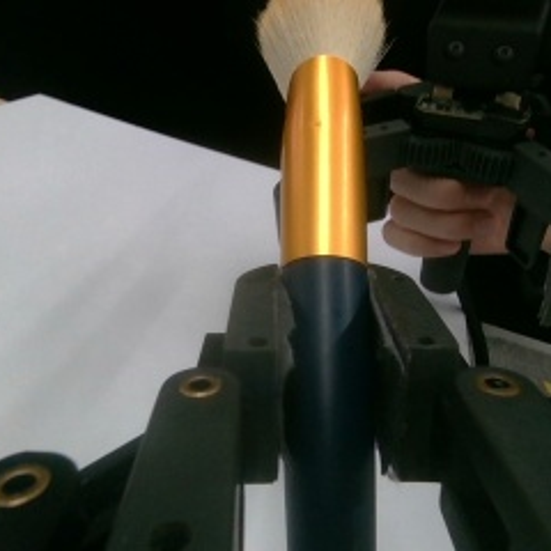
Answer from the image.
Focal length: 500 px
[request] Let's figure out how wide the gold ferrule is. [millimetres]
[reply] 15 mm
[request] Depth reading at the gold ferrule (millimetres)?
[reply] 91 mm
